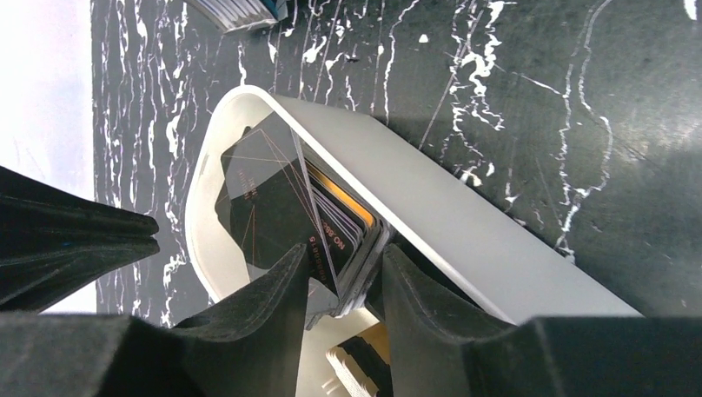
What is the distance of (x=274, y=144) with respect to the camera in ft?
0.535

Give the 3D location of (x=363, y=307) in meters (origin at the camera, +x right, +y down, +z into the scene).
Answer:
(0.006, 0.054, 0.187)

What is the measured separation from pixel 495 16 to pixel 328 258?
0.130 metres

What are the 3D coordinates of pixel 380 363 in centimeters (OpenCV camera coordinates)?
(1.3, 7.3, 16.6)

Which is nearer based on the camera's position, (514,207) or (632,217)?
(632,217)

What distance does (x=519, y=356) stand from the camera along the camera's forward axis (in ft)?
0.127

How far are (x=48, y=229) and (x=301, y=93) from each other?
0.159m

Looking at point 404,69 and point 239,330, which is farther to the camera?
point 404,69

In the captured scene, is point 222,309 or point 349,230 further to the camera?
point 349,230

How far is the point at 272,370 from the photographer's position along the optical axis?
0.080 metres

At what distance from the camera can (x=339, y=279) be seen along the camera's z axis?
0.488ft

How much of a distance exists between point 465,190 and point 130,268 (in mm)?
458

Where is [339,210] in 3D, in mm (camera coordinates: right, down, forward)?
(-5, 5, 151)

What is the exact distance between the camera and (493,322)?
2.95 inches

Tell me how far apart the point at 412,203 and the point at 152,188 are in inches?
14.94

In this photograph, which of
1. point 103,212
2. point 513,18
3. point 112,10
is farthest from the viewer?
point 112,10

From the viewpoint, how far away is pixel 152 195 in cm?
42.0

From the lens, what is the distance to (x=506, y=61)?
0.167 m

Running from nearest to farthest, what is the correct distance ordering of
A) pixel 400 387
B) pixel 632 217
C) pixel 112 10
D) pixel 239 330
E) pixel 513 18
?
pixel 239 330, pixel 400 387, pixel 632 217, pixel 513 18, pixel 112 10

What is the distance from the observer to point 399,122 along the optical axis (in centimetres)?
20.4

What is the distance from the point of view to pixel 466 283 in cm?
10.1

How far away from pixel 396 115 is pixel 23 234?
17.8 centimetres

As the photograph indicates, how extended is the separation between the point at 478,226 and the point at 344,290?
59mm
